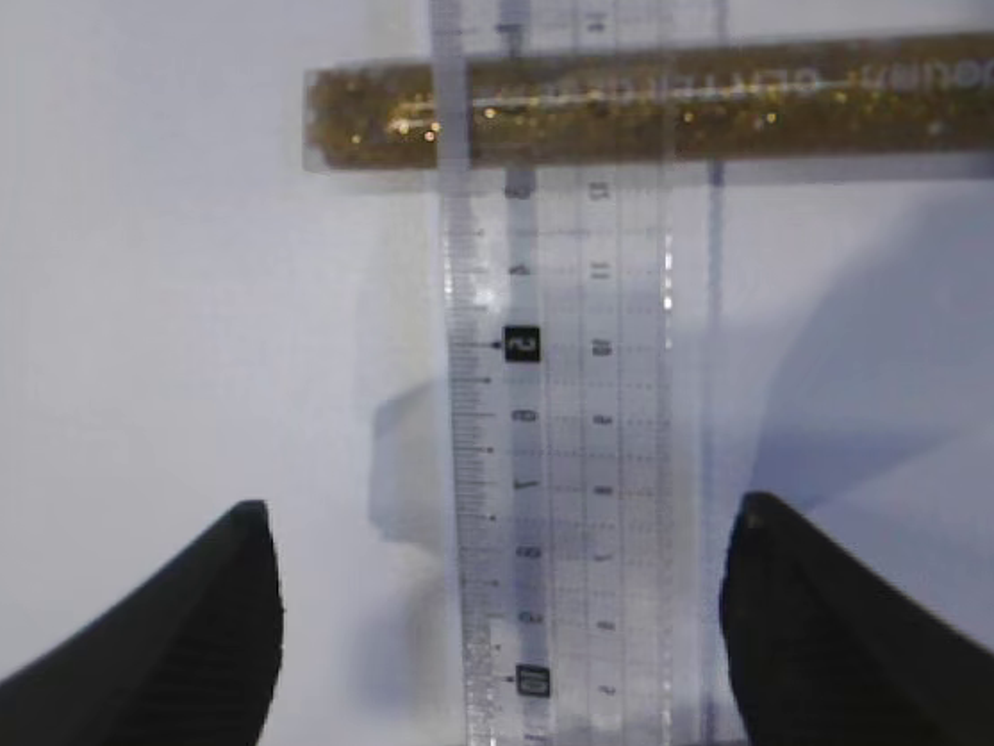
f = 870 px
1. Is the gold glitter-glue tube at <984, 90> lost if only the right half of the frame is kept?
no
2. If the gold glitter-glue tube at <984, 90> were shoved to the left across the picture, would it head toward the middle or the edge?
the middle
